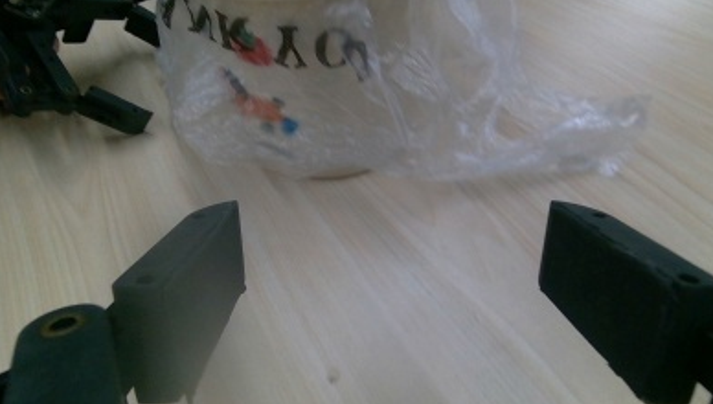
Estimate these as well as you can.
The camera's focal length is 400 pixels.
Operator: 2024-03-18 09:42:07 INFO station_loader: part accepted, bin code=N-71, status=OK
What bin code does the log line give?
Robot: N-71
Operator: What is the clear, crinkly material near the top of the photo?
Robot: It is clear plastic wrapping, like a bag.
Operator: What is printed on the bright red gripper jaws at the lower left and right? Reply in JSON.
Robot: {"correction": "The gripper jaws are black or dark grey, not bright red, and no print is visible on them."}
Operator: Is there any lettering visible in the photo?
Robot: Yes, there are dark letters near the top of the photo.
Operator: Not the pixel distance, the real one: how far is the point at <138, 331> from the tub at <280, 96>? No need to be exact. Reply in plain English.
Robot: Just about 0.15 meters.
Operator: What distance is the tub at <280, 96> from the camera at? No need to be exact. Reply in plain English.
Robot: The tub at <280, 96> sits about 0.19 meters away.
